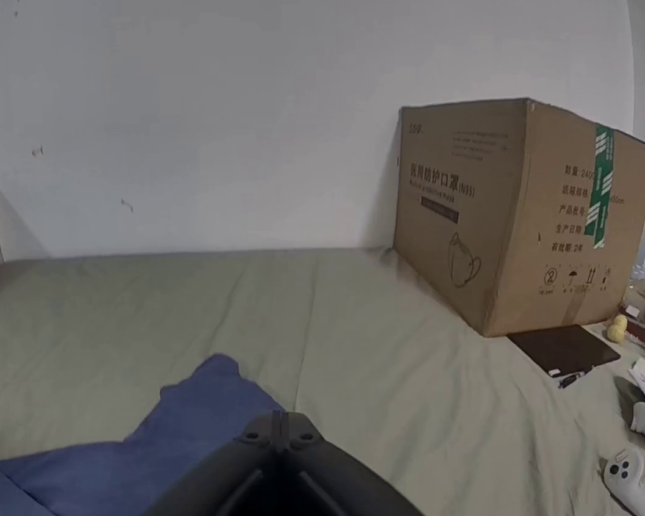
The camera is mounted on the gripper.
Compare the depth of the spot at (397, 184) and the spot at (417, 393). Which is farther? The spot at (397, 184).
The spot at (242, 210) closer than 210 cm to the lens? Yep.
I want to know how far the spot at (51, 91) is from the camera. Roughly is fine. 83 cm.
